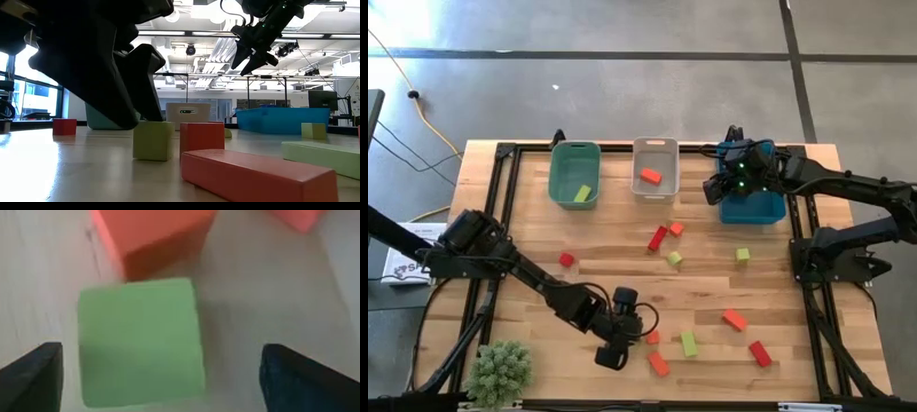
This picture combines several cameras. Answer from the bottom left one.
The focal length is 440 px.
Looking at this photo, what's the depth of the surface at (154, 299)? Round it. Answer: I'd say 4 in.
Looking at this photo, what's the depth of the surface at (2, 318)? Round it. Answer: I'd say 5 in.
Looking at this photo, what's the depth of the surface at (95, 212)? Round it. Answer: I'd say 5 in.
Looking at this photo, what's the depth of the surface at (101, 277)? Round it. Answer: I'd say 5 in.
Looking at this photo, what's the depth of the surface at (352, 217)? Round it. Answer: I'd say 6 in.
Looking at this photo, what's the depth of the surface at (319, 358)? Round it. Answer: I'd say 5 in.
